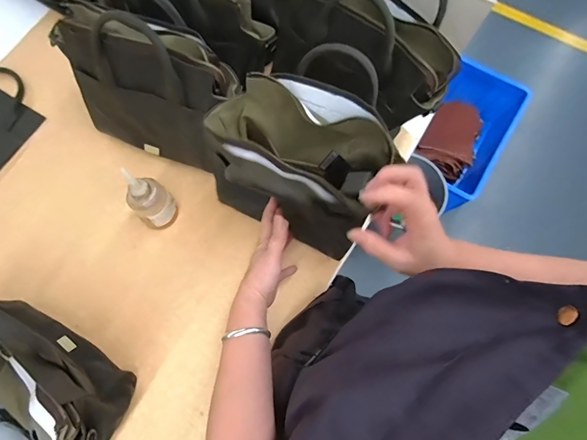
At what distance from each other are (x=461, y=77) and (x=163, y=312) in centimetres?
144.7

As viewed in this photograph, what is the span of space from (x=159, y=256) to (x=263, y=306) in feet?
0.83

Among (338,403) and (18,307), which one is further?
(18,307)

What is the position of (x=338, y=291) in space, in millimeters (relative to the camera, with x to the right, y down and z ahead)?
(64, 109, 524)

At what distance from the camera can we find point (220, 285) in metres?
0.57

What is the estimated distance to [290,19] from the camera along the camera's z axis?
546mm

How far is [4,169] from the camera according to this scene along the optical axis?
594 millimetres

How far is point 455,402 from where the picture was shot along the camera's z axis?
19.5 centimetres

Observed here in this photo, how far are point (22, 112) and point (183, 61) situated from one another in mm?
405

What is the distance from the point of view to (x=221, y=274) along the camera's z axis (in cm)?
58.0

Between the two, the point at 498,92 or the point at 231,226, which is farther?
the point at 498,92

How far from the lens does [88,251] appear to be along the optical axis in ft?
1.80

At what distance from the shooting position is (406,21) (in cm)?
52.8

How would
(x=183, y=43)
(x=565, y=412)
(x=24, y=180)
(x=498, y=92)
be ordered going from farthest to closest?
(x=498, y=92) > (x=24, y=180) > (x=183, y=43) > (x=565, y=412)

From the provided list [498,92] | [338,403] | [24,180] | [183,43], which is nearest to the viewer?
[338,403]

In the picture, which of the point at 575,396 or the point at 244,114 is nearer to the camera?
the point at 575,396

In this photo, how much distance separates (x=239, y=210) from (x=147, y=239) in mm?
168

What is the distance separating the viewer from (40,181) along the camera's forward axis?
58.5 cm

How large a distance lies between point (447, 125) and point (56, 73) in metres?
1.35

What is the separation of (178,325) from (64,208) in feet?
0.94

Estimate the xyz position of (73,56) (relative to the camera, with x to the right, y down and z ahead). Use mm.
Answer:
(-325, -239, 496)

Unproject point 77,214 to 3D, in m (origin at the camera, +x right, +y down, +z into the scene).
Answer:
(-0.376, -0.009, 0.567)

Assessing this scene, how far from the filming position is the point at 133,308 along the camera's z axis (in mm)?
543
